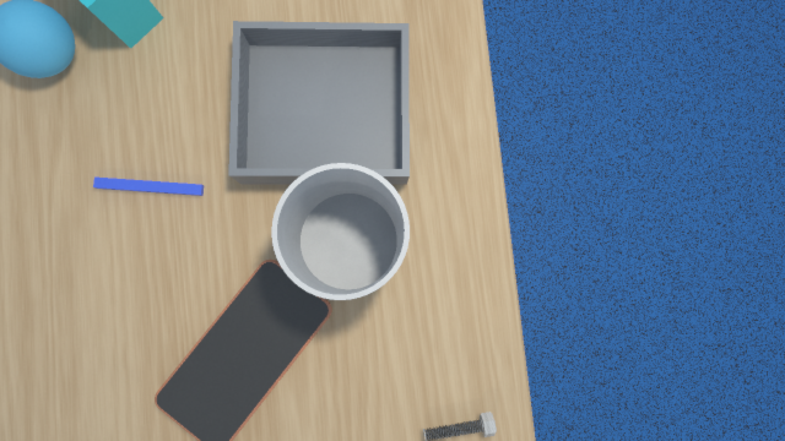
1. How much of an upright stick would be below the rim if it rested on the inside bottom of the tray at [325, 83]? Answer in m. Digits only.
0.031
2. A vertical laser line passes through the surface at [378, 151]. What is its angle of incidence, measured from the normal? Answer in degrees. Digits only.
0
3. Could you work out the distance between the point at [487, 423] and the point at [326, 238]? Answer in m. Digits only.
0.186
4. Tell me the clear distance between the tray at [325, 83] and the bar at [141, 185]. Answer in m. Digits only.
0.029
